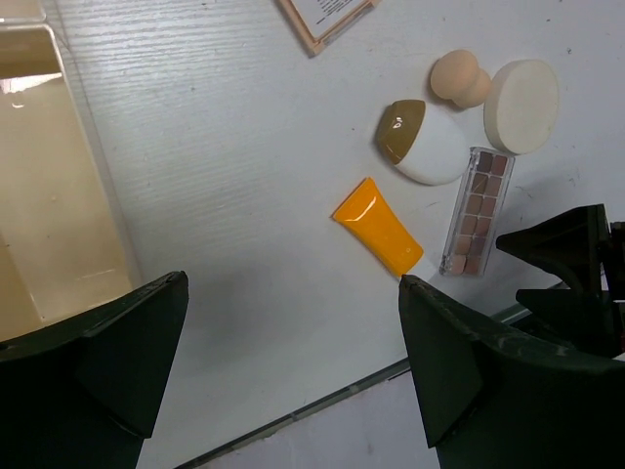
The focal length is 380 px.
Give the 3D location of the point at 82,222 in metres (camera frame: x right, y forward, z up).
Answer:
(-0.146, 0.249, 0.010)

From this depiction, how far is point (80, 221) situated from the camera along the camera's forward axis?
24.8 centimetres

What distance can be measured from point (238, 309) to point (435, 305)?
227 mm

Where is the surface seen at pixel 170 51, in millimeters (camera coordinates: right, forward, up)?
(-88, 248, 122)

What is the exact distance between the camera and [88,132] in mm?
232

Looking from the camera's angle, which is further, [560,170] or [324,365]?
[560,170]

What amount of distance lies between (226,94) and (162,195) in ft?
0.28

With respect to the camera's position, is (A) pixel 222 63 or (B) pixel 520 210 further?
(B) pixel 520 210

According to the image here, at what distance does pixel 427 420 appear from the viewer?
0.375ft

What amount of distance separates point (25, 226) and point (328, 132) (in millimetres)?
219

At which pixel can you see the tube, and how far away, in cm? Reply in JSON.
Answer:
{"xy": [380, 228], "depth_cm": 33.1}

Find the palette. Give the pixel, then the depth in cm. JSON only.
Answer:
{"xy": [476, 209], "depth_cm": 38.5}

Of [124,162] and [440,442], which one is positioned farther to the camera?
[124,162]

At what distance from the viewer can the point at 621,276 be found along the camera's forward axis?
0.921 ft

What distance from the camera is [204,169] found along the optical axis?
0.28m

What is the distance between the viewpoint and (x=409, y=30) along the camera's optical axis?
31.1 centimetres

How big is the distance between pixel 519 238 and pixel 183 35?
31.3 cm

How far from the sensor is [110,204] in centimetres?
25.4

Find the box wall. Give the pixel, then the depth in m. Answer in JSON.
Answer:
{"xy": [93, 187], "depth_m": 0.246}

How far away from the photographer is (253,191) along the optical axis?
293 mm
